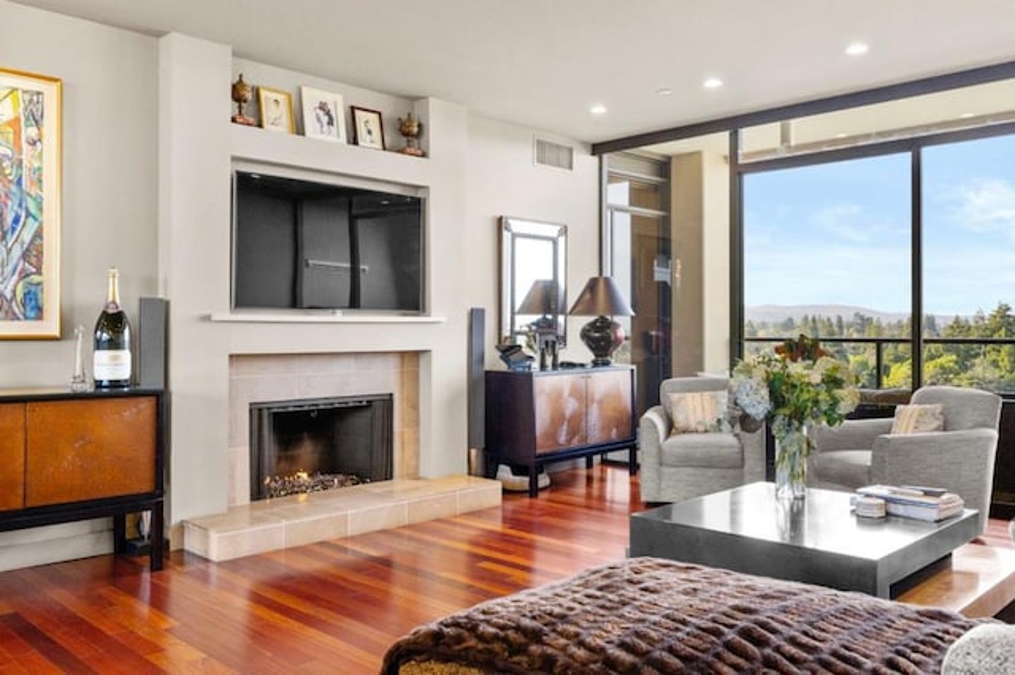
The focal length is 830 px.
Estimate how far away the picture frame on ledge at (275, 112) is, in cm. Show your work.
Endpoints: (274, 88), (274, 131)
Actual size: about 24.9 cm
Size in pixels = 131 - 88 = 43 px
Depth = focal length * actual size / size in pixels = 830 * 24.9 / 43 = 480.6 cm
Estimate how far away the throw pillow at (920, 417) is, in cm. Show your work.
Endpoints: (893, 419), (943, 419)
Actual size: about 28.1 cm
Size in pixels = 943 - 893 = 50 px
Depth = focal length * actual size / size in pixels = 830 * 28.1 / 50 = 466.5 cm
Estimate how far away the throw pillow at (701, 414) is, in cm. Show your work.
Endpoints: (669, 411), (727, 411)
Actual size: about 37.8 cm
Size in pixels = 727 - 669 = 58 px
Depth = focal length * actual size / size in pixels = 830 * 37.8 / 58 = 540.9 cm
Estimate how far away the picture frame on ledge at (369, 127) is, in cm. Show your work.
Endpoints: (368, 108), (368, 148)
Actual size: about 25.9 cm
Size in pixels = 148 - 108 = 40 px
Depth = focal length * actual size / size in pixels = 830 * 25.9 / 40 = 537.4 cm
